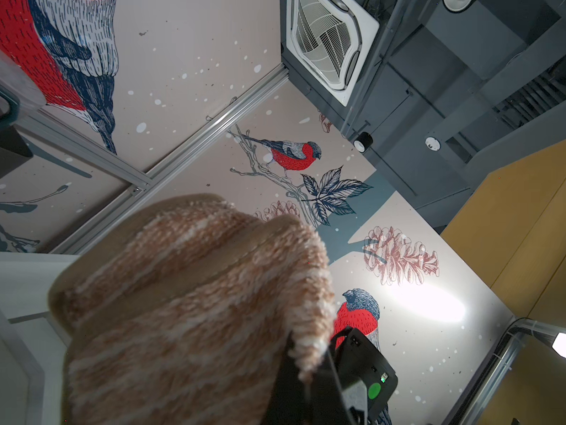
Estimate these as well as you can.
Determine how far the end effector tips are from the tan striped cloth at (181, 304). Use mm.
54 mm from the fingertips.
